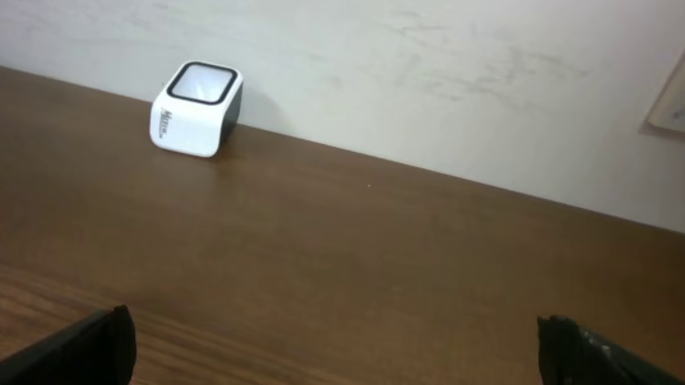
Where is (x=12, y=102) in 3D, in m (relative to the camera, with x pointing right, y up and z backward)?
(-0.459, 0.125, -0.551)

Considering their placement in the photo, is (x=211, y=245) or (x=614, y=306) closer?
(x=211, y=245)

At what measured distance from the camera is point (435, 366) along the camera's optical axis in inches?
12.44

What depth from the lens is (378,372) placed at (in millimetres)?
300

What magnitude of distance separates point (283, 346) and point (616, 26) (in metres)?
0.54

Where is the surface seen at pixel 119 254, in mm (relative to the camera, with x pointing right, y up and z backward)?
(-190, -53, -346)

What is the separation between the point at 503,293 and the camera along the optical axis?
410 mm

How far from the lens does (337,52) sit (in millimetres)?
577

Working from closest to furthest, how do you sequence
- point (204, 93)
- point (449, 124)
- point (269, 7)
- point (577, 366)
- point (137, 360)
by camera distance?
point (577, 366) < point (137, 360) < point (204, 93) < point (269, 7) < point (449, 124)

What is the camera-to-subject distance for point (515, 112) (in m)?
0.58

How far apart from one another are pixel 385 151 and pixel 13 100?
53.7 cm

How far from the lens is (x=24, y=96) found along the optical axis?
57.5 cm

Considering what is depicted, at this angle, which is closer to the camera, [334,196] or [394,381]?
[394,381]

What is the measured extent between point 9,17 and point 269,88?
42.8cm

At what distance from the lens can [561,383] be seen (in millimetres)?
88

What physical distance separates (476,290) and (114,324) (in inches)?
14.58

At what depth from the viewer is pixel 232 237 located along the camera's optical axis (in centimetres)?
39.9

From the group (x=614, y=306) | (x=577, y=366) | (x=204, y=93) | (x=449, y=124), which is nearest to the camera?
(x=577, y=366)

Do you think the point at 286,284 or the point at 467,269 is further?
the point at 467,269

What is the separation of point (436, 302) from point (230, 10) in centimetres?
47.2

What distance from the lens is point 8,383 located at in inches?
2.44

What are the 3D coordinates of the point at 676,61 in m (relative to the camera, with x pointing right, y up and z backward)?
(0.418, 0.164, -0.525)

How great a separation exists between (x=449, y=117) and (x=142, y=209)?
1.381ft
